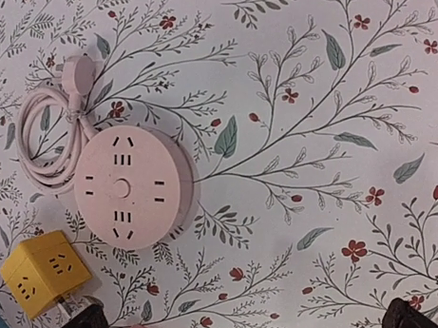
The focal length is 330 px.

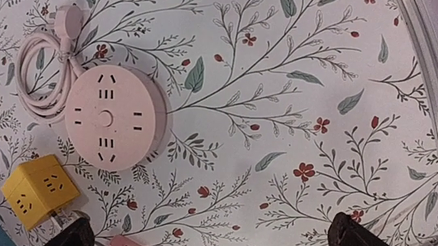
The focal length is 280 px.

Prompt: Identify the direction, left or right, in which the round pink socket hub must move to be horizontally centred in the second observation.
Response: right

